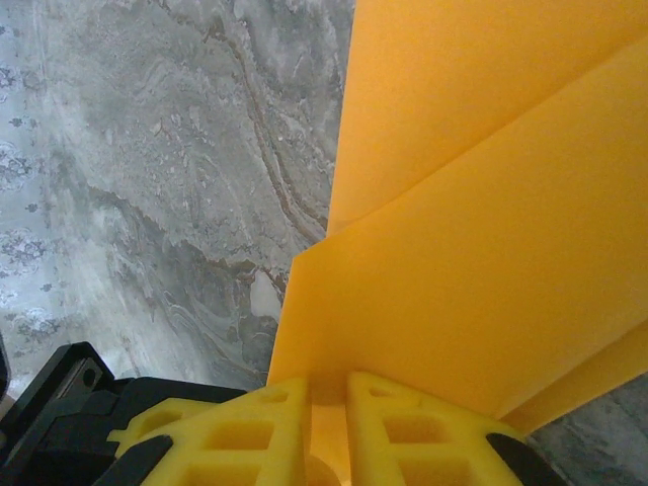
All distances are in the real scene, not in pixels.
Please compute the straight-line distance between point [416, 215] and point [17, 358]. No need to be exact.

approximately 670 mm

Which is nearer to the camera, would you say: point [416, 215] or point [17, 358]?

point [416, 215]

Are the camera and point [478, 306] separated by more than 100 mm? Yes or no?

no

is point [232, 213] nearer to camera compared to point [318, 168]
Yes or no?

no

